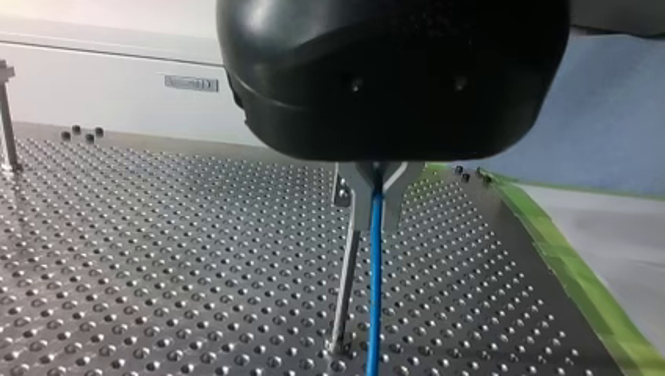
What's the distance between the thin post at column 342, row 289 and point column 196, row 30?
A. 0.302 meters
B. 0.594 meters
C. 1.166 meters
C
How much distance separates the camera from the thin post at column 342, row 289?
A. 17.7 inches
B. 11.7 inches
B
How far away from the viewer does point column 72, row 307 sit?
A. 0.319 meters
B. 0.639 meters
A
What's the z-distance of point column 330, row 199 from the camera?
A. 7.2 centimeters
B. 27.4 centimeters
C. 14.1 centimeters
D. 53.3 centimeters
D
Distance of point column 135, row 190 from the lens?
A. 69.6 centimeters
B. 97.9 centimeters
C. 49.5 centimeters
C
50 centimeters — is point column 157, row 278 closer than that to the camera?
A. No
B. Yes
B
